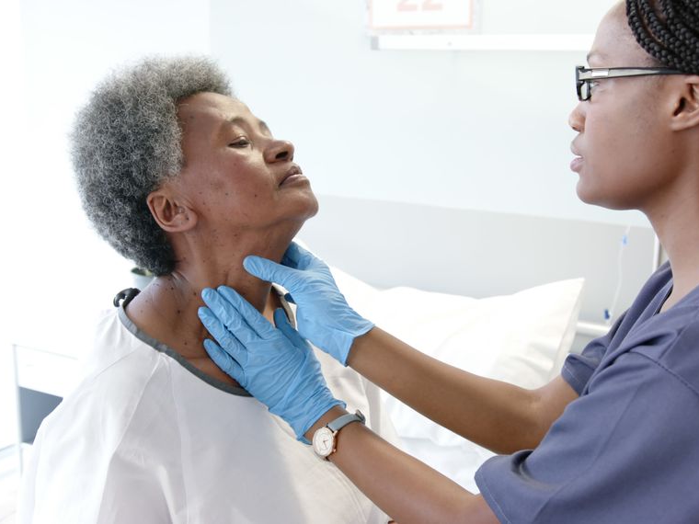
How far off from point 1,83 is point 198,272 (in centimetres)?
154

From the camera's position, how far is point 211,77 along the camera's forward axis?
1.27 m

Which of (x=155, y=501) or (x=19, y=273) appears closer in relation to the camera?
(x=155, y=501)

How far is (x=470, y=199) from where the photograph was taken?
2127mm

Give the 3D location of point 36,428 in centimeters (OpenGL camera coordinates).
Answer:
(-93, -49, -229)

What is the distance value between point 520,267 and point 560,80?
1.72ft

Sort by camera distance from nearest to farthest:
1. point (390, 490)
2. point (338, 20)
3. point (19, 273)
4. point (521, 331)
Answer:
point (390, 490) → point (521, 331) → point (338, 20) → point (19, 273)

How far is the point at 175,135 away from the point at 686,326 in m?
0.77

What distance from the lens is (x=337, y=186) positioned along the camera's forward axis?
2358 millimetres

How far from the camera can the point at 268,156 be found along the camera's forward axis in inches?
47.8

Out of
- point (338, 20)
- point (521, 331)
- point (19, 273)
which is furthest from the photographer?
point (19, 273)

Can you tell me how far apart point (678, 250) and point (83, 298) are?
213 centimetres

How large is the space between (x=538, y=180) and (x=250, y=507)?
1251 millimetres

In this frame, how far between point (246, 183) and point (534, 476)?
2.02 feet

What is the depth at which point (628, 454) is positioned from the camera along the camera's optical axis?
783 mm

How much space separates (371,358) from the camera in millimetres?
1167

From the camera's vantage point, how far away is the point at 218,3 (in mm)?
2408

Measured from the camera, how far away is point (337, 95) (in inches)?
89.7

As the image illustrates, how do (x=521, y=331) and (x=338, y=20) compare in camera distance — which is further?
(x=338, y=20)

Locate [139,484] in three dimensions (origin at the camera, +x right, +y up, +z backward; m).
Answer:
(-0.30, -0.31, -1.08)

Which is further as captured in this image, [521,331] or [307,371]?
[521,331]

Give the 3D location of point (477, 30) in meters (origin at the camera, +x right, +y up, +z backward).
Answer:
(0.34, 0.62, -2.00)

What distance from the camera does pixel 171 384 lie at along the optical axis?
1.14 m
